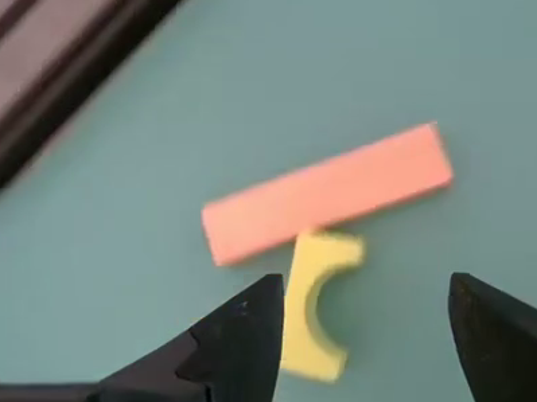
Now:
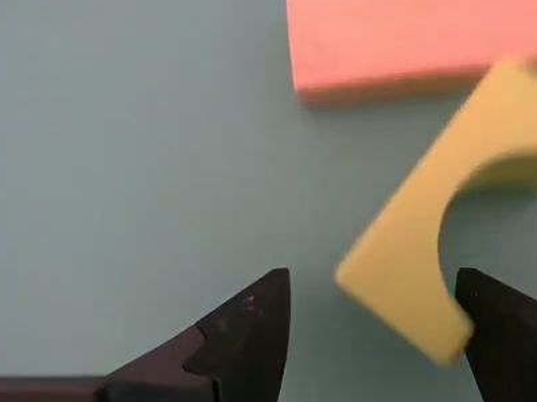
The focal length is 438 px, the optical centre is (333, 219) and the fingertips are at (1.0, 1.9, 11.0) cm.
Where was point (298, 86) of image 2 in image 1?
[215, 264]
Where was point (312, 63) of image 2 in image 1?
[221, 250]
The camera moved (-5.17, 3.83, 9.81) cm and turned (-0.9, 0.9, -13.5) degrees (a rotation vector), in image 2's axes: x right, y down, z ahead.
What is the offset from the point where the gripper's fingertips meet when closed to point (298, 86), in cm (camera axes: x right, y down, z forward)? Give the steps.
In image 1: (215, 264)
Lens distortion: small
Corrected for the turn = (215, 264) rotated by (0.9, -0.9, 13.5) degrees = (201, 228)
Shift in y = 228 - 86 = 142 px
Pixels from centre = 228 - 219 = 9 px
Depth = (focal length · move down - pixels from centre · move ahead) / shift = (438 · 3.83 - 9 · 9.81) / 142 = (1677.54 - 88.29) / 142 = 1589.25 / 142 = 11.2 cm
Right of the camera = (x - centre x) · depth / focal length = (298 - 333) · 11.2 / 438 = -0.9 cm
Down from the camera = (y - centre y) · depth / focal length = (86 - 219) · 11.2 / 438 = -3.4 cm
From the fingertips = (right, down, depth) - fingertips = (-0.9, -3.4, 11.2) - (1.0, 1.9, 11.0) = (-1.9, -5.3, 0.2) cm
Between the fingers? no
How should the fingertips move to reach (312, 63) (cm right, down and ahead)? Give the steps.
In image 1: (221, 250)
Lens distortion: small
Corrected for the turn = (221, 250) rotated by (0.9, -0.9, 13.5) degrees = (210, 215)
Shift in y = 215 - 63 = 152 px
Pixels from centre = 215 - 219 = -4 px
Depth = (focal length · move down - pixels from centre · move ahead) / shift = (438 · 3.83 - (-4) · 9.81) / 152 = (1677.54 - (-39.24)) / 152 = 1716.78 / 152 = 11.3 cm
Right of the camera = (x - centre x) · depth / focal length = (312 - 333) · 11.3 / 438 = -0.5 cm
Down from the camera = (y - centre y) · depth / focal length = (63 - 219) · 11.3 / 438 = -4.0 cm
From the fingertips = (right, down, depth) - fingertips = (-0.5, -4.0, 11.3) - (1.0, 1.9, 11.0) = (-1.5, -5.9, 0.3) cm
Between the fingers? no
